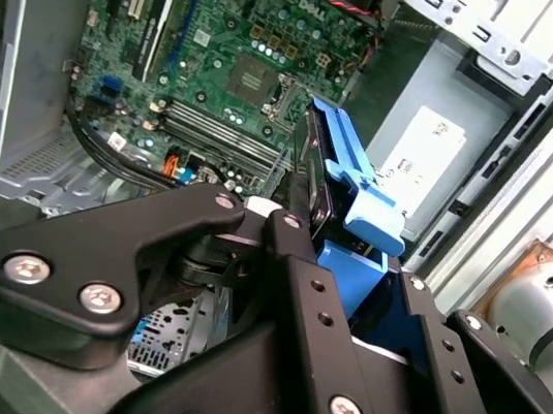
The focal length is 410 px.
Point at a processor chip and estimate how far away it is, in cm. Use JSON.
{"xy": [252, 80], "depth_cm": 40.2}
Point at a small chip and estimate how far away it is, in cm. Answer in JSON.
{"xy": [202, 38], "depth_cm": 38.4}
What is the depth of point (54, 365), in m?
0.064
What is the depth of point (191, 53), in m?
0.390
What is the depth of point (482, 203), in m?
0.308
